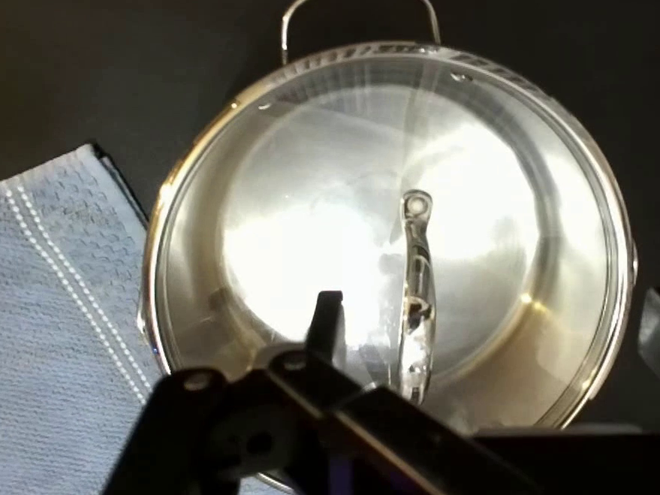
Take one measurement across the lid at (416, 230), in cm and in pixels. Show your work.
Actual span ≈ 24.1 cm
Edges: (171, 178), (628, 275)
Apparent span = √((628 - 171)² + (275 - 178)²) = 467 px
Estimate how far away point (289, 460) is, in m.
0.116
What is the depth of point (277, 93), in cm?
29.3
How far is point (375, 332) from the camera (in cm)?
41.8
